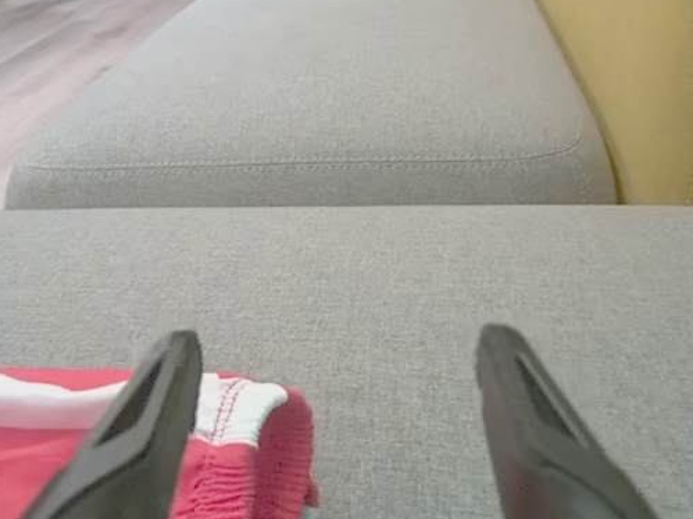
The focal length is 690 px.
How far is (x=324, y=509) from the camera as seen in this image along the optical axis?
21.5 cm

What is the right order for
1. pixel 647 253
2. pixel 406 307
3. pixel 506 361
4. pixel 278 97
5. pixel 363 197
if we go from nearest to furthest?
pixel 506 361 < pixel 406 307 < pixel 647 253 < pixel 363 197 < pixel 278 97

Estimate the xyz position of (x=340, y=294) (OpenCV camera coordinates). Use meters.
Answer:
(-0.003, 0.017, 0.321)

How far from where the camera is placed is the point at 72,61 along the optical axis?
2.223 metres

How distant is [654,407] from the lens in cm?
24.6

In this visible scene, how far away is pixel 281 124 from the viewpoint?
609 mm

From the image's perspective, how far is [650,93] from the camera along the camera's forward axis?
55.3 centimetres

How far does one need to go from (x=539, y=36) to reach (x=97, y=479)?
829mm

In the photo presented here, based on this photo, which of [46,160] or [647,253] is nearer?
[647,253]

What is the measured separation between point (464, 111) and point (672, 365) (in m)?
0.381

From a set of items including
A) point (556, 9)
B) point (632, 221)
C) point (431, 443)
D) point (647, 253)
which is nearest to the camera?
point (431, 443)

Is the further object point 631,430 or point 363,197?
point 363,197

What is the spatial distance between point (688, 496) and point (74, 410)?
0.634 ft

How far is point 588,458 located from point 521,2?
0.976 m

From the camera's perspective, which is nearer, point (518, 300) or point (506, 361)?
point (506, 361)

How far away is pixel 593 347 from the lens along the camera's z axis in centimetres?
27.5

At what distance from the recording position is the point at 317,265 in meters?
0.350

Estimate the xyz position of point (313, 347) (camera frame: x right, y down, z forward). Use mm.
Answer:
(-14, 37, 286)

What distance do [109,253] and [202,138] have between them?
0.254 meters

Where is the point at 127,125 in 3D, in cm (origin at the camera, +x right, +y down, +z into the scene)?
(-20.4, -12.4, 63.7)

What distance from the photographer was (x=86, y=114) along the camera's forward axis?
664 millimetres

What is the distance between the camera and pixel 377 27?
2.595 ft

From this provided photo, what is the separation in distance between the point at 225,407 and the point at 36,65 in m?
2.357
